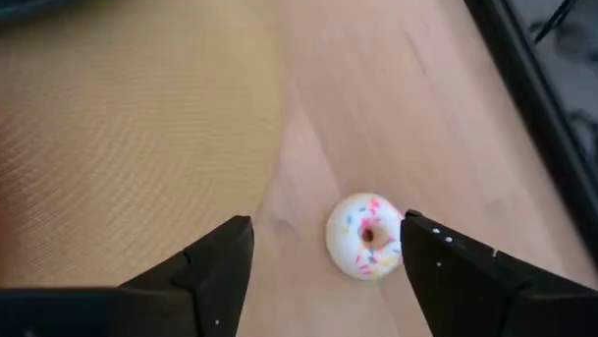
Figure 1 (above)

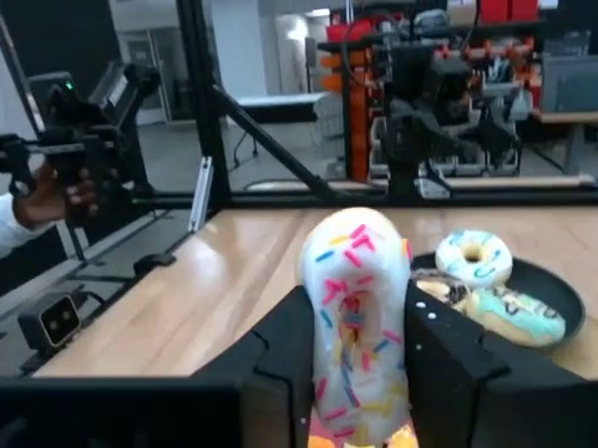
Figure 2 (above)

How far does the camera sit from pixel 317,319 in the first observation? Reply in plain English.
About 18.1 cm.
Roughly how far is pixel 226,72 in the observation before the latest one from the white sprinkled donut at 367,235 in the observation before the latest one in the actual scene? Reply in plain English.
Looks like 12.7 cm.
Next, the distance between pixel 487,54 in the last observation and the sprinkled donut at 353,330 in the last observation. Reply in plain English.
approx 231.5 cm
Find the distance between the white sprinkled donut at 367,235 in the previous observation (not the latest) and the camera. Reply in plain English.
18.0 cm from the camera.
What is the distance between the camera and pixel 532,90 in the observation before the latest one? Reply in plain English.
It's 23.4 cm away.
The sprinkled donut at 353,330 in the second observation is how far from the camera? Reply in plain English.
9.0 cm.
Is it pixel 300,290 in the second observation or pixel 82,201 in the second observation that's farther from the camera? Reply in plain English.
My answer is pixel 82,201 in the second observation.
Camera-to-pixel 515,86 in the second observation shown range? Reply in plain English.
It's roughly 195.1 cm from the lens.
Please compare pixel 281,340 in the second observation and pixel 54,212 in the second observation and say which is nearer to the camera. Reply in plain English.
Pixel 281,340 in the second observation is in front.
